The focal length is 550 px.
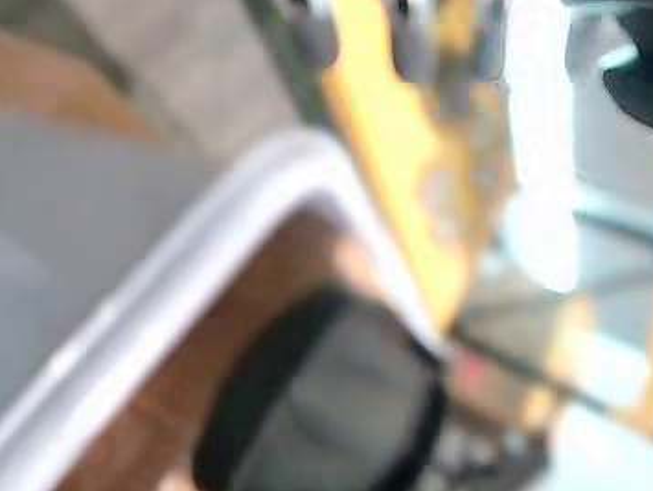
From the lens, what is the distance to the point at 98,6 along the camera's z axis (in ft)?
2.169

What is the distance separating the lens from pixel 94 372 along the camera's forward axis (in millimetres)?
256

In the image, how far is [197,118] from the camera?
0.826 m

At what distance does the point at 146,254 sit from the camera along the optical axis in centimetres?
29.3

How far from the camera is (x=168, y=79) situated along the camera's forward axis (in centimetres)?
76.5

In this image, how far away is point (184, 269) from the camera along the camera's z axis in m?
0.270

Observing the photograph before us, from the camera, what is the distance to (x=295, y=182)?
0.294 meters
